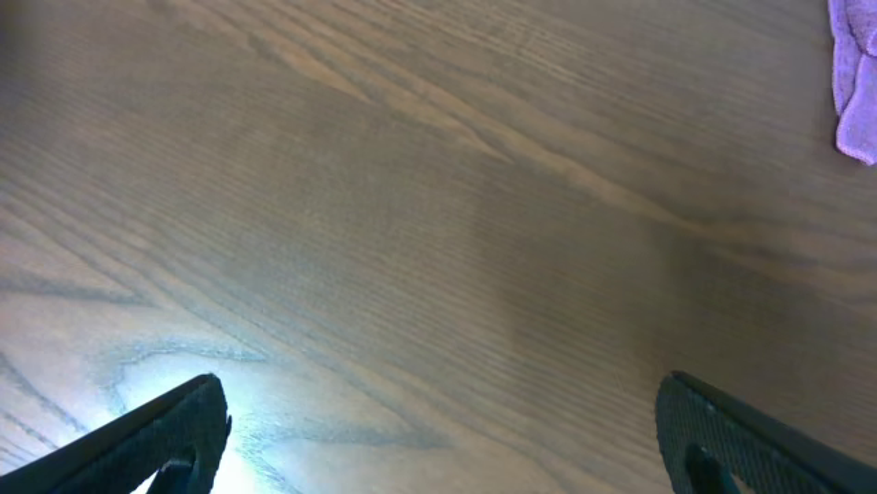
Question: lateral/vertical alignment correction for the purple cloth seen at (857, 148)
Answer: 0.295 m to the right, 0.004 m up.

Question: fingertips to the purple cloth seen at (857, 148), forward component along the gripper's pointing direction only?
Answer: 0.240 m.

